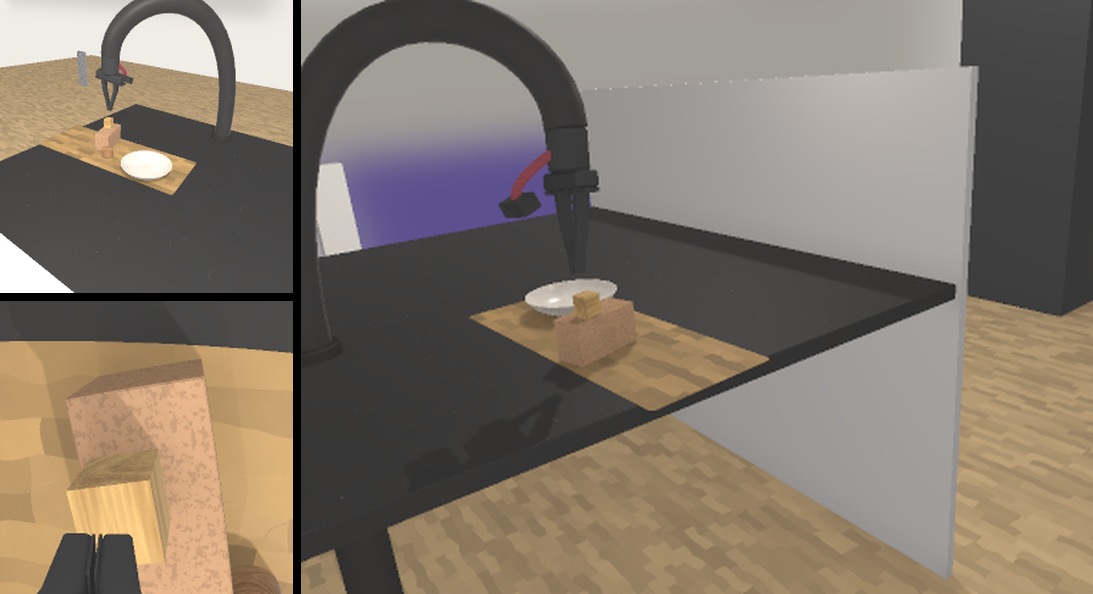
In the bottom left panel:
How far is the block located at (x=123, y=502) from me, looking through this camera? 14.2cm.
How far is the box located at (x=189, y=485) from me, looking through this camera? 17.4cm.
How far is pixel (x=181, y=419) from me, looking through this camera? 16.7cm.
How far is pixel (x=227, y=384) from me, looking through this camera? 22.7cm.
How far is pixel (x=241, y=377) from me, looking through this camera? 22.5cm.
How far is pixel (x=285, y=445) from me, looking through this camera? 23.3cm.
